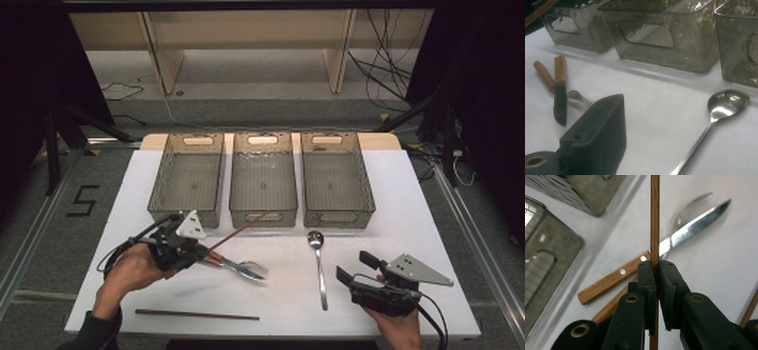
[request] Quick one: depth of the long spoon located at (696, 144) (millimeters)?
[reply] 204 millimetres
[request] For this photo, is the spot at (669, 37) or the spot at (587, 24) closer to the camera?
[reply] the spot at (669, 37)
[request] I'm trying to tell which is farther from the camera, the spot at (613, 93) or the spot at (720, 0).
[reply] the spot at (613, 93)
[request] the depth at the spot at (713, 129) (millimeters)?
[reply] 211 millimetres
[request] Distance of the spot at (728, 97) relative to the long spoon located at (696, 144) (millimeters)?
[reply] 64 millimetres
[request] I'd like the distance from the camera to the spot at (713, 107). I need it in millimeters.
[reply] 231 millimetres
[request] camera to the spot at (728, 97) distance pls
I need it in millimeters.
[reply] 234 millimetres
